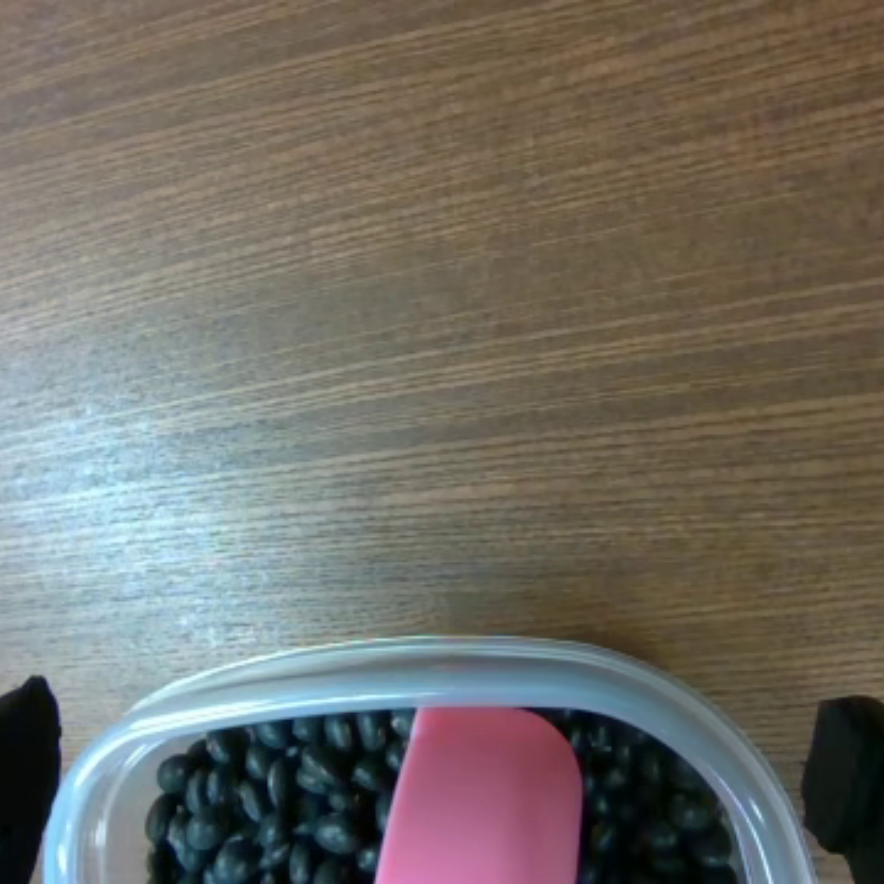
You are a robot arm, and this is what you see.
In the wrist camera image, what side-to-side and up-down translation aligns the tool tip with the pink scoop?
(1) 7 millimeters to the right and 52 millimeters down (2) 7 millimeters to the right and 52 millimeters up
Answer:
(1)
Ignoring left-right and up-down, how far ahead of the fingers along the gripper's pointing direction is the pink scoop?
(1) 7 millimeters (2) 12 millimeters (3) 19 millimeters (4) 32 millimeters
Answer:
(4)
